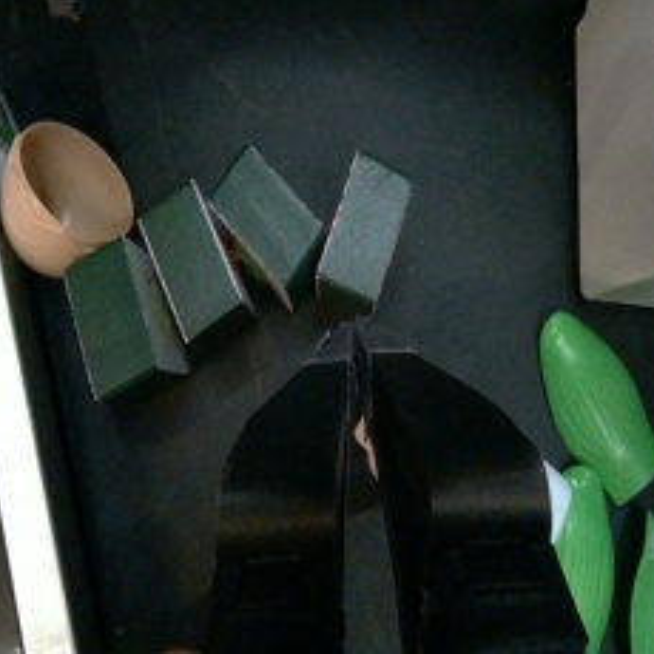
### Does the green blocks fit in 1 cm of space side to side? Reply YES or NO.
NO.

